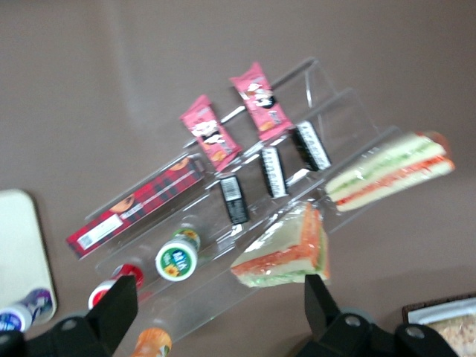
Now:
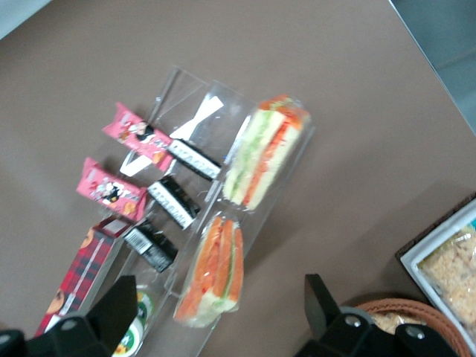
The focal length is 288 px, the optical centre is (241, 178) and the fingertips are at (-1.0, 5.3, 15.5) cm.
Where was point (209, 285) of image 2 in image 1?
[307, 254]
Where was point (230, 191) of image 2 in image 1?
[335, 187]
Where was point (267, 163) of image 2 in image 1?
[394, 181]
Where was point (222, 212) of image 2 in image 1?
[314, 200]
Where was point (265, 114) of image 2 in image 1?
[426, 141]
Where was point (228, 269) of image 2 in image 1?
[320, 249]
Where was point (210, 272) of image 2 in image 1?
[313, 245]
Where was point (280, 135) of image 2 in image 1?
[428, 164]
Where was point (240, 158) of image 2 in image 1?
[370, 165]
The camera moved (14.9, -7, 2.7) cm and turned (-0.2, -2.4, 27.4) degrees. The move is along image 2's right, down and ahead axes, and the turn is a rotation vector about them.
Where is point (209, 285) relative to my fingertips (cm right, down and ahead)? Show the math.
In image 1: (307, 254)
Lens distortion: small
Corrected for the turn = (307, 254) rotated by (0.2, 2.4, -27.4) degrees = (347, 212)
Disparity in x = 347 - 209 = 138 px
Pixels from centre = 347 - 241 = 106 px
Depth = (focal length * move right - pixels from centre * move ahead) / disparity = (288 * 14.9 - 106 * 2.7) / 138 = (4291.2 - 286.2) / 138 = 4005 / 138 = 29.0 cm
Right of the camera = (x - centre x) * depth / focal length = (209 - 241) * 29.0 / 288 = -3.2 cm
Down from the camera = (y - centre y) * depth / focal length = (285 - 178) * 29.0 / 288 = 10.8 cm
From the fingertips = (right, down, depth) - fingertips = (-3.2, 10.8, 29.0) - (-1.0, 5.3, 15.5) = (-2.2, 5.5, 13.5) cm
Between the fingers? no
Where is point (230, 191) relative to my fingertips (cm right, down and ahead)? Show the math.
In image 1: (335, 187)
Lens distortion: small
Corrected for the turn = (335, 187) rotated by (0.2, 2.4, -27.4) degrees = (341, 138)
Disparity in x = 341 - 230 = 111 px
Pixels from centre = 341 - 241 = 100 px
Depth = (focal length * move right - pixels from centre * move ahead) / disparity = (288 * 14.9 - 100 * 2.7) / 111 = (4291.2 - 270) / 111 = 4021.2 / 111 = 36.2 cm
Right of the camera = (x - centre x) * depth / focal length = (230 - 241) * 36.2 / 288 = -1.4 cm
Down from the camera = (y - centre y) * depth / focal length = (191 - 178) * 36.2 / 288 = 1.6 cm
From the fingertips = (right, down, depth) - fingertips = (-1.4, 1.6, 36.2) - (-1.0, 5.3, 15.5) = (-0.4, -3.7, 20.7) cm
Between the fingers? no
